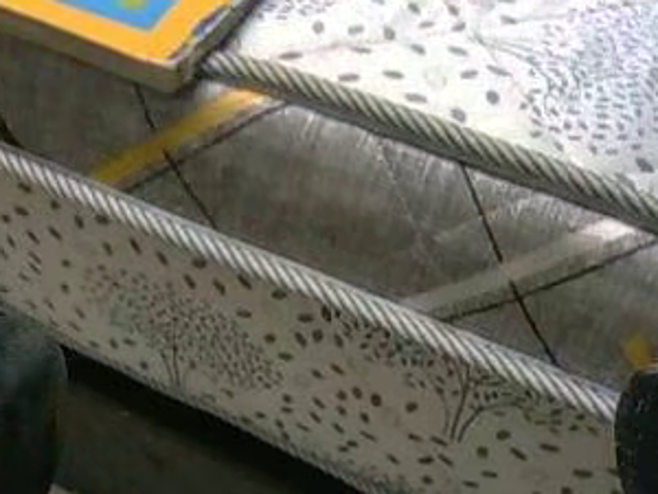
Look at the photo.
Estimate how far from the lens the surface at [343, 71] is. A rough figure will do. Somewhere near 35 centimeters.
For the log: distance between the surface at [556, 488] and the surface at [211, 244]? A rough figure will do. My estimate is 17 centimeters.
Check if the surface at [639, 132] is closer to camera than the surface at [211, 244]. Yes.
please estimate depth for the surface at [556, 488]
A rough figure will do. 36 centimeters from the camera.
